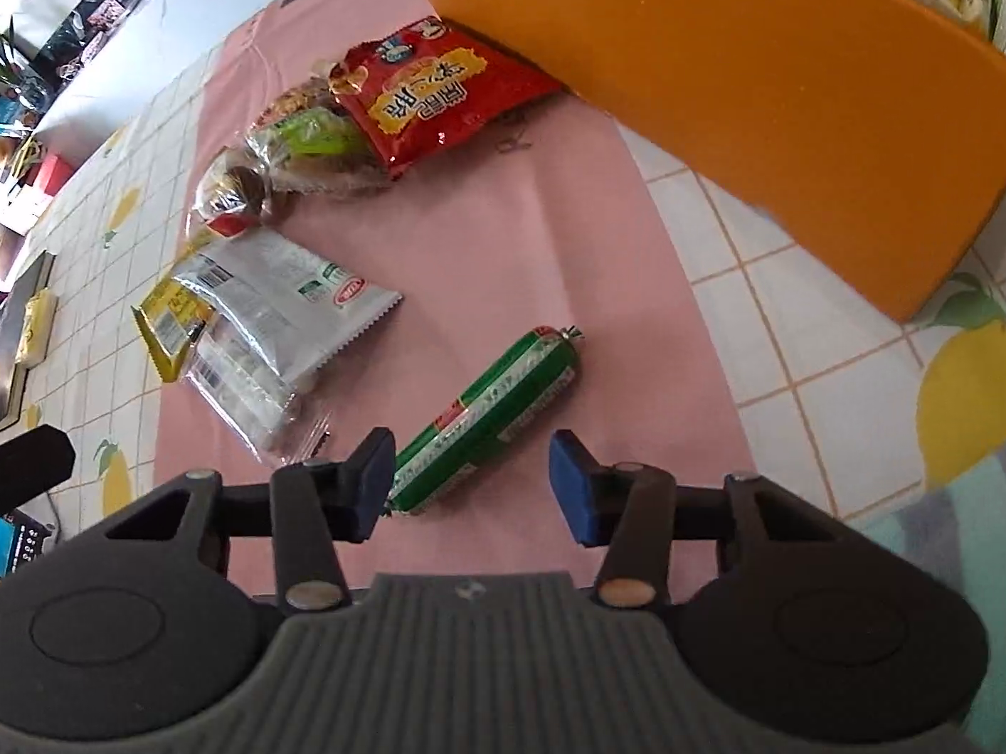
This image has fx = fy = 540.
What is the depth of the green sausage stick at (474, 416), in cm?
18.3
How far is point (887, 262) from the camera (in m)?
0.127
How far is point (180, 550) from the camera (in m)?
0.057
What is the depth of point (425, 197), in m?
0.249
